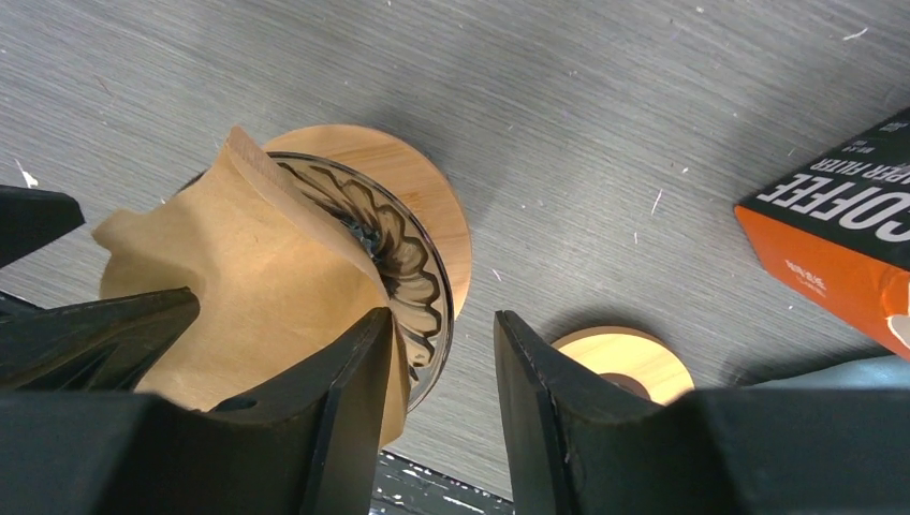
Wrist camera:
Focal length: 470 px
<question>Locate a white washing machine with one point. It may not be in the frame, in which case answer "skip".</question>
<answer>skip</answer>
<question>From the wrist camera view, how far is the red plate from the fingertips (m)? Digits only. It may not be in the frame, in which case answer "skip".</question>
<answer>skip</answer>
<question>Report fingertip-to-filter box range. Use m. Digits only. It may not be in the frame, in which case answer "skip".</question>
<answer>0.195</answer>
